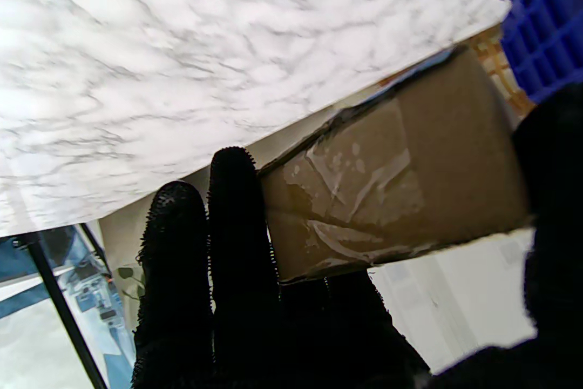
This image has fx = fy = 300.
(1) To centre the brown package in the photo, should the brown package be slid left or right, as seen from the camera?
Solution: left
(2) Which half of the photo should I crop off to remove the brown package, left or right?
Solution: right
